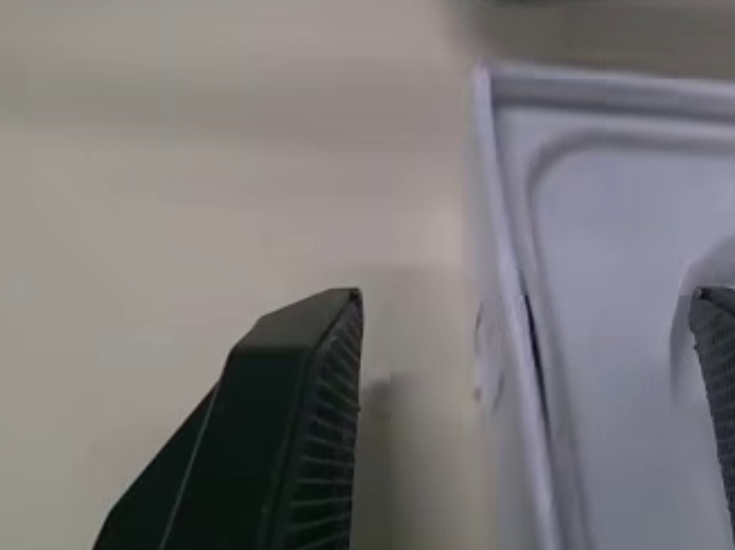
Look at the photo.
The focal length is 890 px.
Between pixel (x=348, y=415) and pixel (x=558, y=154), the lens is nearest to pixel (x=348, y=415).
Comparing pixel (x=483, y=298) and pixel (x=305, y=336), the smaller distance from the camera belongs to pixel (x=305, y=336).
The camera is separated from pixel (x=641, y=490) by 9.6 cm.
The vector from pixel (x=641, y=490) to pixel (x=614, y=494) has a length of 0.4 cm.
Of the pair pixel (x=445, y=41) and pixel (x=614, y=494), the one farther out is pixel (x=445, y=41).
